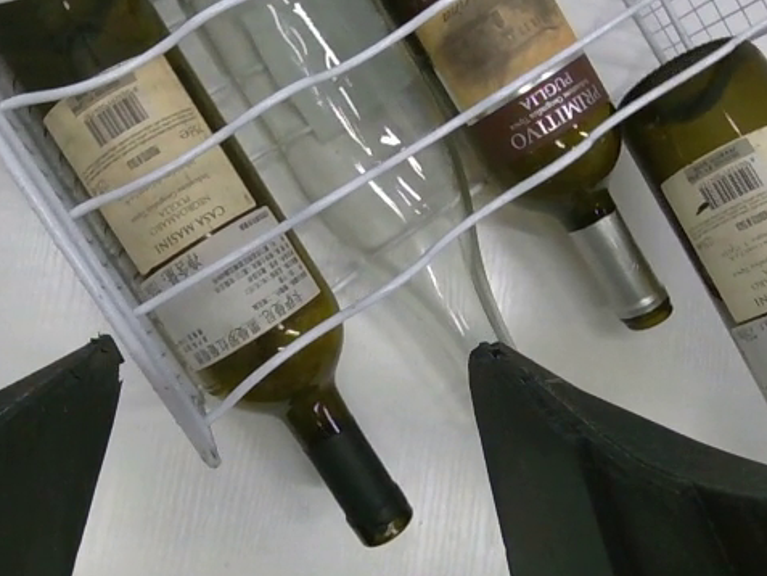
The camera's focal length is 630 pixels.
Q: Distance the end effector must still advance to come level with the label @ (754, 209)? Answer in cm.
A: 12.1 centimetres
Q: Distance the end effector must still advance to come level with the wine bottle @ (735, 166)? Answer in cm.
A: 13.9 centimetres
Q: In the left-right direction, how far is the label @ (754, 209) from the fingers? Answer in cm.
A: 20.1 centimetres right
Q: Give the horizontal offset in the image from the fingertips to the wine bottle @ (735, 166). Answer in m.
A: 0.194 metres right
